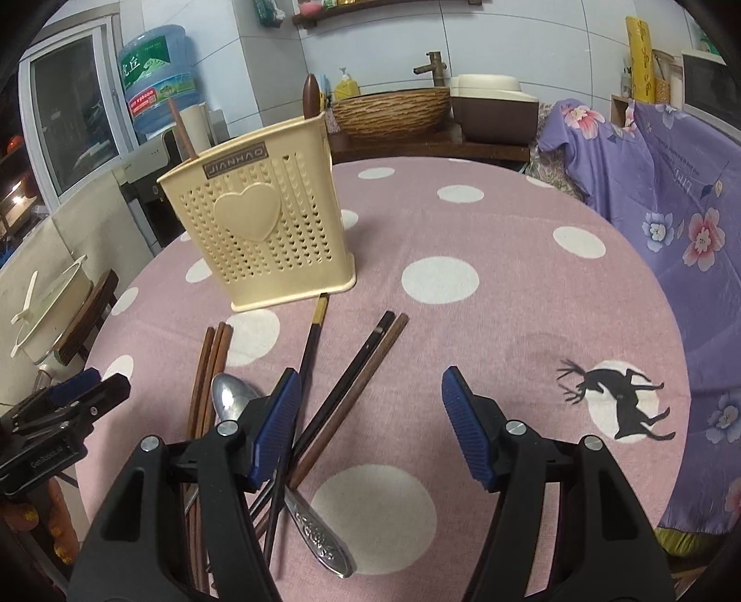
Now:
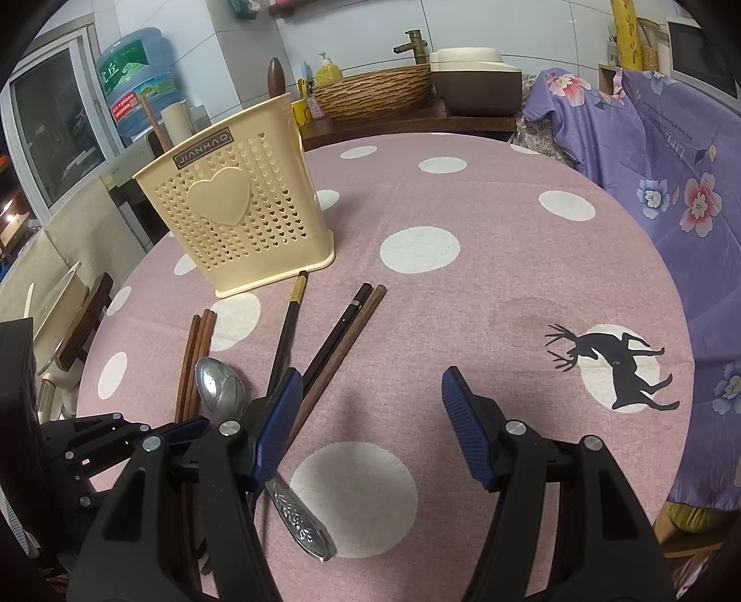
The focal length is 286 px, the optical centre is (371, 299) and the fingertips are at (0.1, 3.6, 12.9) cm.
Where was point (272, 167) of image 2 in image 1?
[305, 188]
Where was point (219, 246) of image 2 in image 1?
[241, 261]
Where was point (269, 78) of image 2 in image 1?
[305, 96]
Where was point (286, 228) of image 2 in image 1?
[312, 250]
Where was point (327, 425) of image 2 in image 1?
[350, 448]
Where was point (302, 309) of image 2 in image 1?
[323, 331]
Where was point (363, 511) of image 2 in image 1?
[384, 531]
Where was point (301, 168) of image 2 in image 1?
[331, 190]
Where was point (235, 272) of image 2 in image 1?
[254, 288]
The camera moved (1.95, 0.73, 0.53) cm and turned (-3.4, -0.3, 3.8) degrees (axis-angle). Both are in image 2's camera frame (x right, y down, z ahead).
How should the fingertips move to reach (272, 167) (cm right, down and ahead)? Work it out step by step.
Same point in image 1: (305, 188)
Lens distortion: too large to triangulate
Depth: about 18.3 cm
Right of the camera: about -7.2 cm
Down from the camera: about -9.6 cm
Offset = (right, down, depth) - fingertips = (-7.2, -9.6, 18.3) - (0.1, 3.6, 12.9) = (-7.3, -13.2, 5.4) cm
Would closing now pinch that exact spot? no
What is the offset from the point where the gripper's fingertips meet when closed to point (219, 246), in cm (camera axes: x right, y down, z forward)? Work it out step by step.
Same point in image 1: (241, 261)
Lens distortion: too large to triangulate
Depth: about 22.5 cm
Right of the camera: about -13.5 cm
Down from the camera: about -4.7 cm
Offset = (right, down, depth) - fingertips = (-13.5, -4.7, 22.5) - (0.1, 3.6, 12.9) = (-13.6, -8.3, 9.6) cm
Would closing now pinch that exact spot? no
